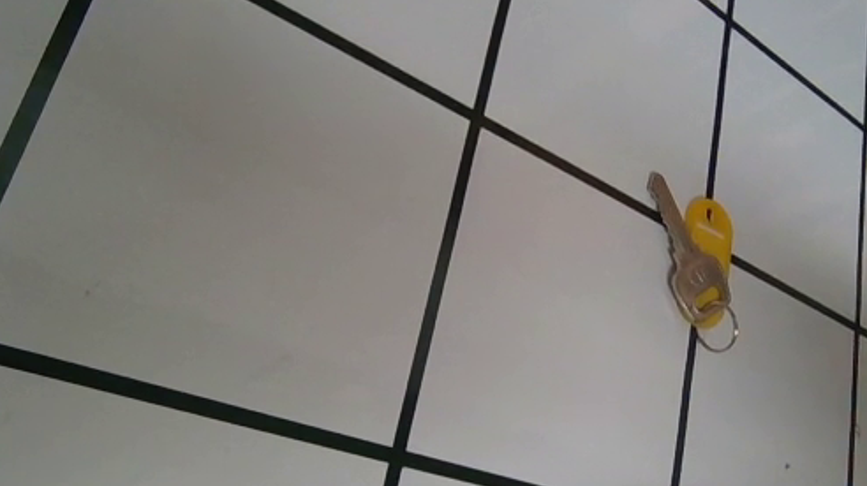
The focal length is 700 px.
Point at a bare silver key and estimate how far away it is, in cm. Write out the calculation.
Location: (696, 273)
Opposite edges: (648, 182), (714, 313)
Size in the image = sqrt((714 - 648)^2 + (313 - 182)^2) = 147 px
Real size: about 5.1 cm
Depth = focal length * real size / size in the image = 700 * 5.1 / 147 = 24.3 cm
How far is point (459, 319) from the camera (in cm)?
19.2
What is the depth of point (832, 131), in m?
0.312
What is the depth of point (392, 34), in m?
0.193
